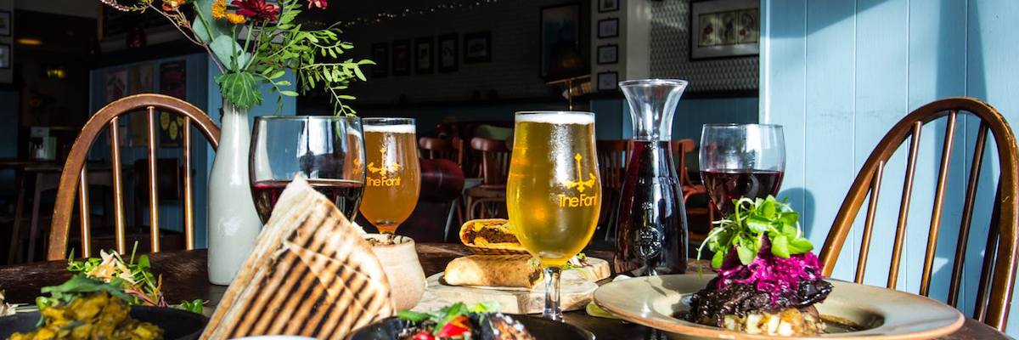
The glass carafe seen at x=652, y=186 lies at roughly 128.0 cm from the camera.
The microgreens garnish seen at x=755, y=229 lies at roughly 99.2 cm from the camera.
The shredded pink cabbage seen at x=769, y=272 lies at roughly 99.8 cm from the camera.
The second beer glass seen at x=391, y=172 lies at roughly 131.7 cm from the camera.
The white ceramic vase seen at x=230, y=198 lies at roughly 130.0 cm from the camera.
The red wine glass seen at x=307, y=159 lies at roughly 108.4 cm from the camera.
